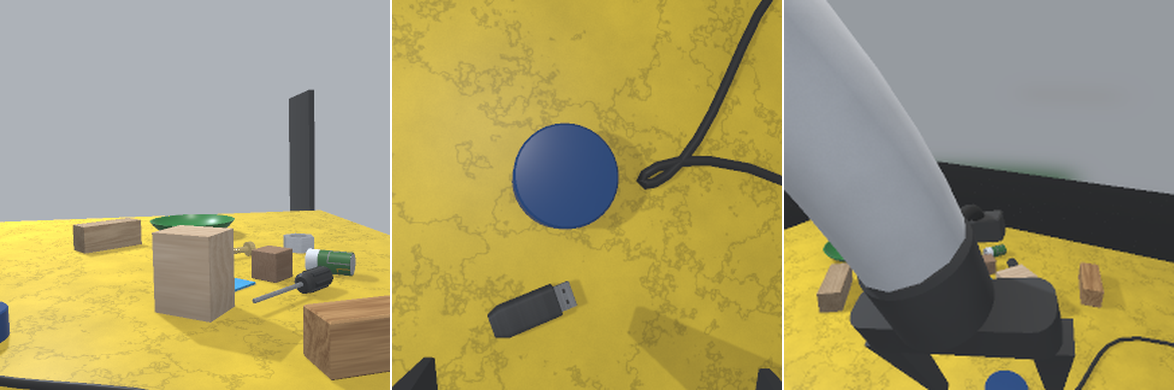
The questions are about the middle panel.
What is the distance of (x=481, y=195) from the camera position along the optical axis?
8.93 inches

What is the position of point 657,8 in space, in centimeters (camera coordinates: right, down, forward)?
(4.3, -11.4, 25.6)

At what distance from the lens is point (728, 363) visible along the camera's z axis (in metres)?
0.248

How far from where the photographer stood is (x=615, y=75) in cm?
24.7

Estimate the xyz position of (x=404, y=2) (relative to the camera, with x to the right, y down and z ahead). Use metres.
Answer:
(-0.097, -0.103, 0.226)

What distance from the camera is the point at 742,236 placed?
0.256 metres

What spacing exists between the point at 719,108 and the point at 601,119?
0.242ft

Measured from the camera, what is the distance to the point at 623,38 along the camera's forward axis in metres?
0.250

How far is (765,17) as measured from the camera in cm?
27.1

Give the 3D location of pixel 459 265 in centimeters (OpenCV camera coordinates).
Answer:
(-6.7, 3.7, 22.2)

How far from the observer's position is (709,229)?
0.828 feet

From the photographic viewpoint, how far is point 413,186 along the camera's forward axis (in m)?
0.220

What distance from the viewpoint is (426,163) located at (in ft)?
0.730
